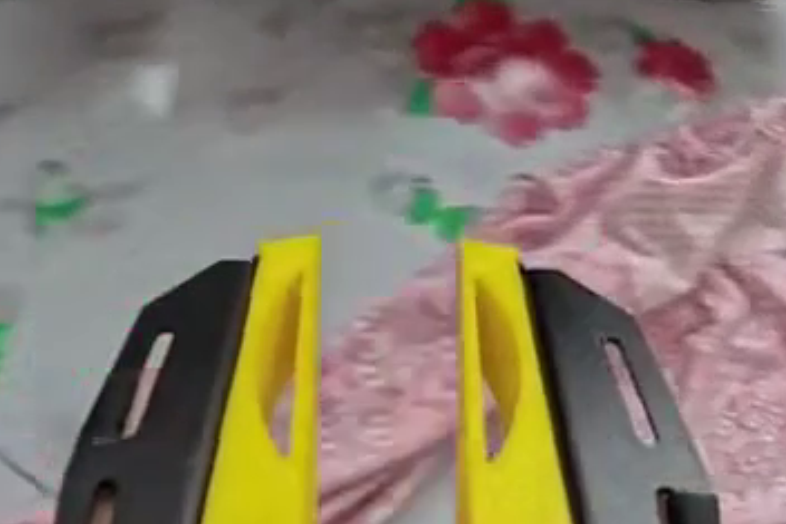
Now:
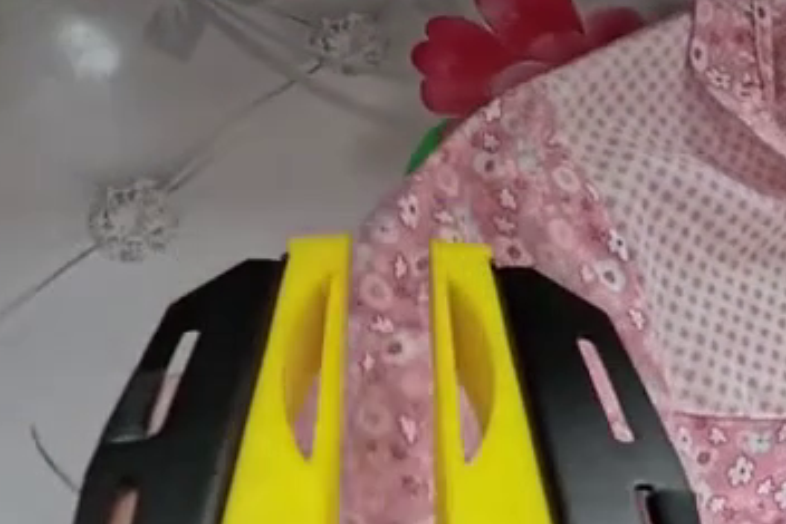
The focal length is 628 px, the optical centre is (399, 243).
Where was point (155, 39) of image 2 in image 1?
[265, 25]
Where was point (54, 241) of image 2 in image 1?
[208, 126]
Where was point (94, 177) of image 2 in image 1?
[232, 95]
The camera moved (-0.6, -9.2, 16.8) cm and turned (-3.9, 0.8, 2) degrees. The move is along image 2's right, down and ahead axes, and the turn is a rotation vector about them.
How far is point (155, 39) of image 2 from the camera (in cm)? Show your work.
Same point in image 1: (265, 25)
Lens distortion: too large to triangulate
Depth: about 23.1 cm
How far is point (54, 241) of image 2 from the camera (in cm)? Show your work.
Same point in image 1: (208, 126)
Lens distortion: too large to triangulate
Depth: about 19.9 cm
